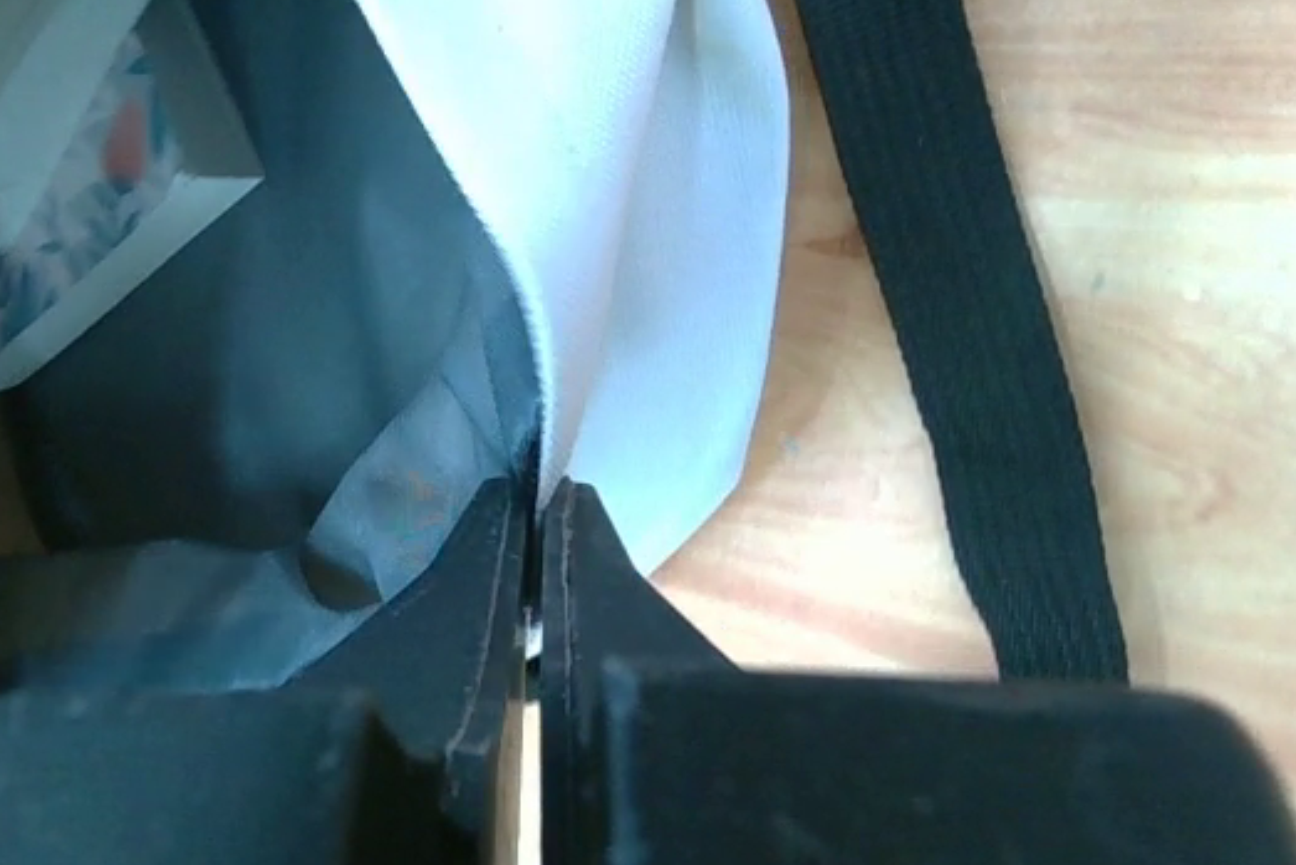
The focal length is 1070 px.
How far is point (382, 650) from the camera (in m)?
0.09
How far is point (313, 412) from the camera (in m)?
0.27
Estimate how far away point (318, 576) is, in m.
0.28
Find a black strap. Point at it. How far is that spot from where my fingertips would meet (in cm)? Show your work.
Where the fingertips would meet: at (489, 515), depth ≈ 14.9 cm
Black strap: at (942, 219), depth ≈ 18.3 cm
Ahead = object depth − fingertip depth = 18.3 − 14.9 = 3.4 cm
Right of the fingertips ≈ 7.7 cm
Down from the fingertips ≈ -4.7 cm
Distance = √(ahead² + right² + down²) = √(3.4² + 7.7² + (-4.7)²) = 9.6 cm
